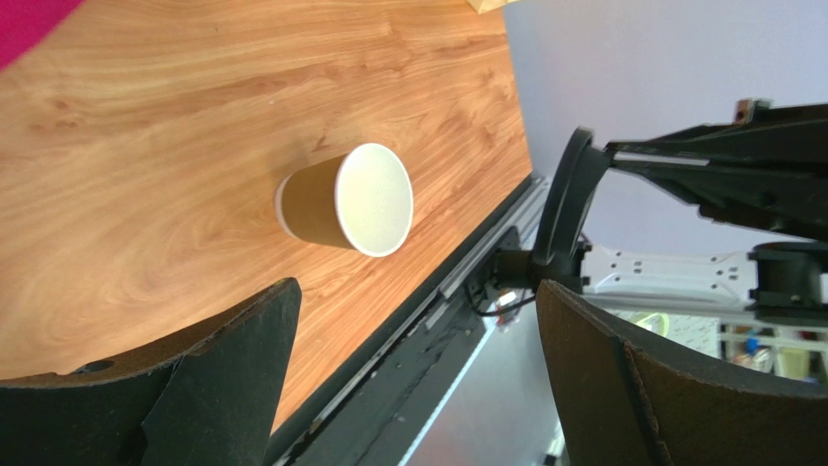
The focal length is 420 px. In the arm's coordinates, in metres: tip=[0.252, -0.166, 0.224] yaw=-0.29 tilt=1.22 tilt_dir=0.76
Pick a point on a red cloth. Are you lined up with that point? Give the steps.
Red cloth: at (33, 24)
Spot straight below the gripper: (153, 277)
Error right in the picture: about -0.072 m
Error up in the picture: about 0.135 m
Picture right, in the arm's axes = (cos(yaw), sin(yaw)) = (cos(-0.29), sin(-0.29)) = (0.958, -0.286)
Picture up, in the arm's axes = (-sin(yaw), cos(yaw)) = (0.286, 0.958)
Move = error right * picture right + error up * picture up = -0.072 * (0.958, -0.286) + 0.135 * (0.286, 0.958) = (-0.030, 0.150) m
New position = tip + move = (0.252, -0.166) + (-0.030, 0.150) = (0.222, -0.016) m
Distance to move = sqrt((-0.030)^2 + 0.150^2) = 0.153 m
Lined up (within 0.02 m)? 0.153 >= 0.02, so no
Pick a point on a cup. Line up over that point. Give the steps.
Cup: at (346, 198)
Spot straight below the gripper: (153, 277)
Error right in the picture: about 0.092 m
Error up in the picture: about 0.059 m
Picture right, in the arm's axes = (cos(yaw), sin(yaw)) = (cos(-0.29), sin(-0.29)) = (0.958, -0.286)
Picture up, in the arm's axes = (-sin(yaw), cos(yaw)) = (0.286, 0.958)
Move = error right * picture right + error up * picture up = 0.092 * (0.958, -0.286) + 0.059 * (0.286, 0.958) = (0.105, 0.030) m
New position = tip + move = (0.252, -0.166) + (0.105, 0.030) = (0.357, -0.136) m
Distance to move = sqrt(0.105^2 + 0.030^2) = 0.109 m
Lined up before moving (within 0.02 m)? 0.109 >= 0.02, so no
